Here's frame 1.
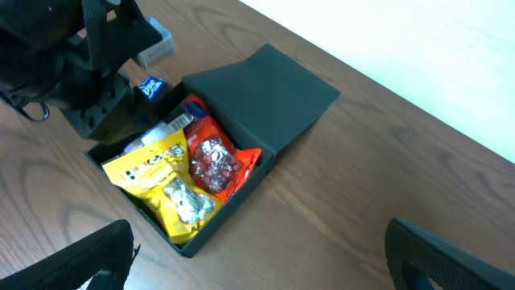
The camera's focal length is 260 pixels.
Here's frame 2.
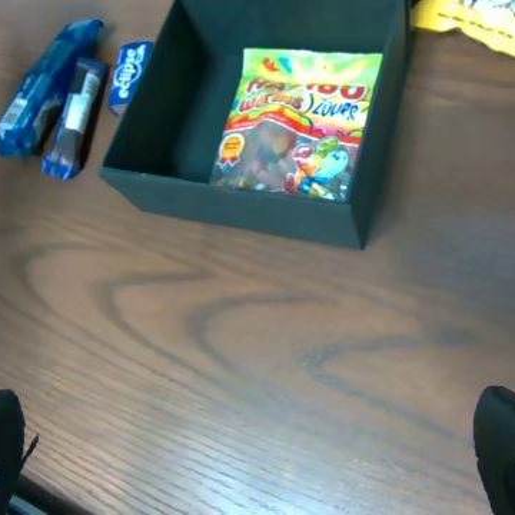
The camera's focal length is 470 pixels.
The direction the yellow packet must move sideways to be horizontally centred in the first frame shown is right.
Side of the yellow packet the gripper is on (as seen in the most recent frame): left
